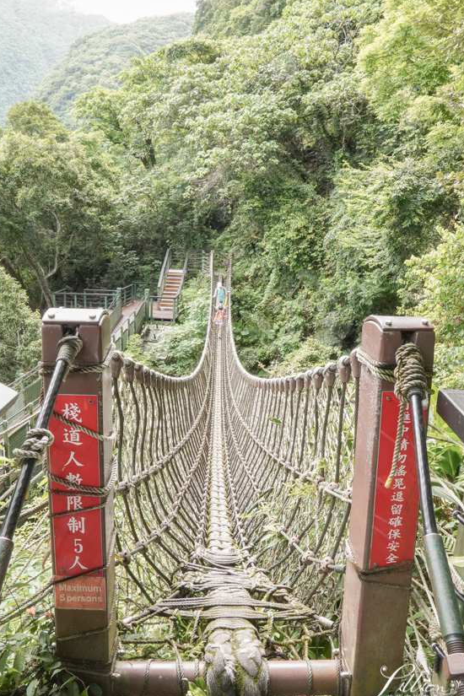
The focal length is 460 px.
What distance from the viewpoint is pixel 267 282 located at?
9.56 m

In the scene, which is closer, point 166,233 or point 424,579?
point 424,579

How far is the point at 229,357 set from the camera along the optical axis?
22.2 ft

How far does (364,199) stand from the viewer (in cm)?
650

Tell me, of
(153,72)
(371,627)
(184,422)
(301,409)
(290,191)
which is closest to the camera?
(371,627)

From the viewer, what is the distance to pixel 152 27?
101ft

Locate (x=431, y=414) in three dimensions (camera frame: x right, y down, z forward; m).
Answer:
(0.68, 0.23, 1.56)

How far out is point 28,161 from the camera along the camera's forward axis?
8.94m

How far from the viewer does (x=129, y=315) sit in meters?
10.3

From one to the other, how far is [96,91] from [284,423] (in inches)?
609

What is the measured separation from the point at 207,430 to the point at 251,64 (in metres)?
7.43

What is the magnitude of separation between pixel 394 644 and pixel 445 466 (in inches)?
20.3

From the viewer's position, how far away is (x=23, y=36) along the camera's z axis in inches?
1401

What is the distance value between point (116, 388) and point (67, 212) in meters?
9.89

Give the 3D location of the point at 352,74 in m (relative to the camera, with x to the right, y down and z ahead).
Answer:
(1.91, -4.34, 7.31)

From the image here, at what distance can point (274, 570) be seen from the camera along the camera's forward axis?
1646 millimetres

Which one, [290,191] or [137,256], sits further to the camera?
[137,256]

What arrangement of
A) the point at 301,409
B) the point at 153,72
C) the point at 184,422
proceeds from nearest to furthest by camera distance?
1. the point at 301,409
2. the point at 184,422
3. the point at 153,72

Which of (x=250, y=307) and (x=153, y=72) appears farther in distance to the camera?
(x=153, y=72)

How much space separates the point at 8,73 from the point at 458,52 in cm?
3564

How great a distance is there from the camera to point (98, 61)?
80.7 ft

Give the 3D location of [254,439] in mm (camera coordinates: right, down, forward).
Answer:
(126, 516, 2600)

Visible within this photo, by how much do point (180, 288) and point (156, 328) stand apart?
1.49 meters
